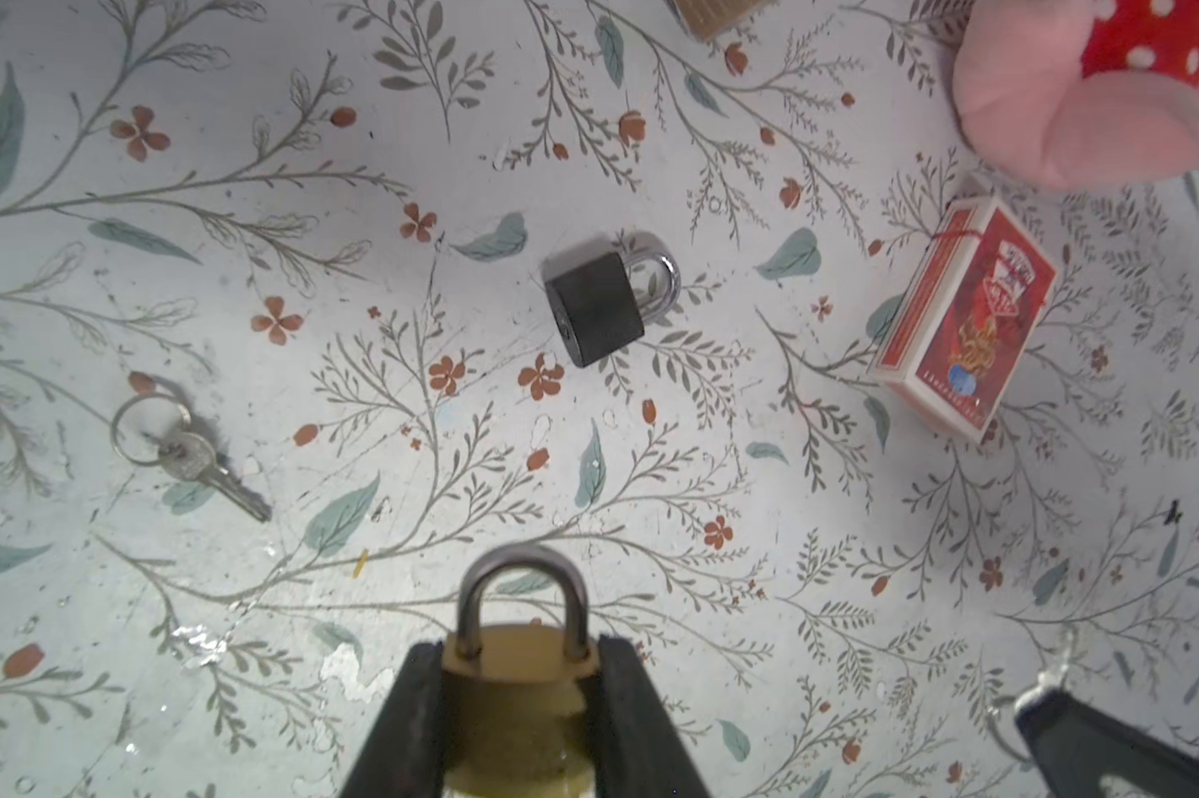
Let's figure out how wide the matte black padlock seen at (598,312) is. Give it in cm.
about 3.2 cm
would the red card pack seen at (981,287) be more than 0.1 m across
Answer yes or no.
no
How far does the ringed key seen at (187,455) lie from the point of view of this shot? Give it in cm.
about 17.3 cm
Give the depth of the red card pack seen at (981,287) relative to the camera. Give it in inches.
about 9.9 in
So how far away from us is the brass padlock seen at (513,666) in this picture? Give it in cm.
about 8.2 cm
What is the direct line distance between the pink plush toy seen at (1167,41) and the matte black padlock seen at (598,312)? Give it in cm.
about 22.9 cm
